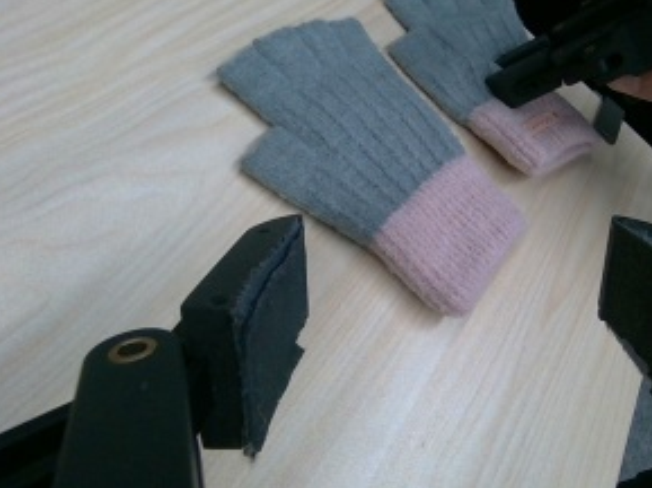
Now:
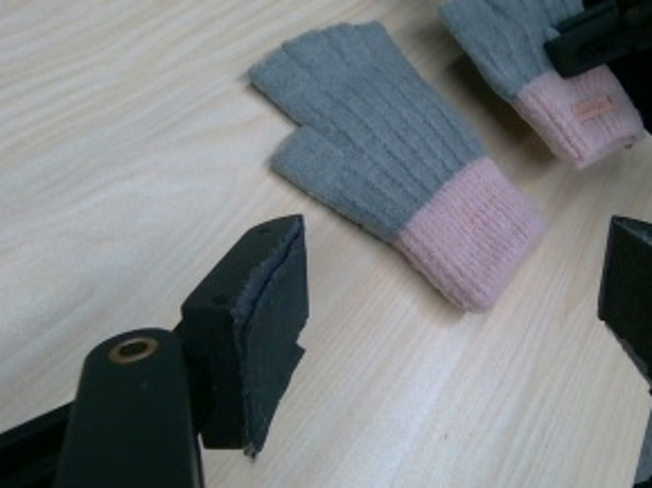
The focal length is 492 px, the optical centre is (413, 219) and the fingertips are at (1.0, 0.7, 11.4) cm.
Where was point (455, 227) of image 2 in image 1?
[433, 229]
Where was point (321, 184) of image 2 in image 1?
[293, 186]
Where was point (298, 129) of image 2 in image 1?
[270, 130]
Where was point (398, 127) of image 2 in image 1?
[373, 126]
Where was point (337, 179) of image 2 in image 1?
[310, 181]
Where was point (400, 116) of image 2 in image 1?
[376, 114]
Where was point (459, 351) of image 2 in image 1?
[437, 356]
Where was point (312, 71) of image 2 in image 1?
[284, 69]
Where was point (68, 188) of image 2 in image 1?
[23, 194]
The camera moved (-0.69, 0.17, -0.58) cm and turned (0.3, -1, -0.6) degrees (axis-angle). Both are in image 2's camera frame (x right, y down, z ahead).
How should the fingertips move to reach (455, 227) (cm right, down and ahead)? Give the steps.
Match in image 1: (433, 229)
Lens distortion: small
With the camera's turn undone = (433, 229) rotated by (-0.3, 1, 0.6) degrees = (441, 232)
Shift in x = 441 - 455 = -14 px
Pixels from centre = 441 - 413 = 28 px
Depth = (focal length * move right - pixels from centre * move ahead) / shift = (492 * (-0.69) - 28 * (-0.58)) / (-14) = (-339.48 - (-16.24)) / (-14) = -323.24 / (-14) = 23.1 cm
Right of the camera = (x - centre x) * depth / focal length = (455 - 413) * 23.1 / 492 = 2.0 cm
Down from the camera = (y - centre y) * depth / focal length = (227 - 219) * 23.1 / 492 = 0.4 cm
From the fingertips = (right, down, depth) - fingertips = (2.0, 0.4, 23.1) - (1.0, 0.7, 11.4) = (1.0, -0.3, 11.7) cm
Between the fingers? no
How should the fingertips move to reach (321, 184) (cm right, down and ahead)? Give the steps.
Match in image 1: (293, 186)
Lens distortion: small
With the camera's turn undone = (293, 186) rotated by (-0.3, 1, 0.6) degrees = (302, 188)
Shift in x = 302 - 321 = -19 px
Pixels from centre = 302 - 413 = -111 px
Depth = (focal length * move right - pixels from centre * move ahead) / shift = (492 * (-0.69) - (-111) * (-0.58)) / (-19) = (-339.48 - 64.38) / (-19) = -403.86 / (-19) = 21.3 cm
Right of the camera = (x - centre x) * depth / focal length = (321 - 413) * 21.3 / 492 = -4.0 cm
Down from the camera = (y - centre y) * depth / focal length = (184 - 219) * 21.3 / 492 = -1.5 cm
From the fingertips = (right, down, depth) - fingertips = (-4.0, -1.5, 21.3) - (1.0, 0.7, 11.4) = (-5.0, -2.2, 9.9) cm
Between the fingers? no
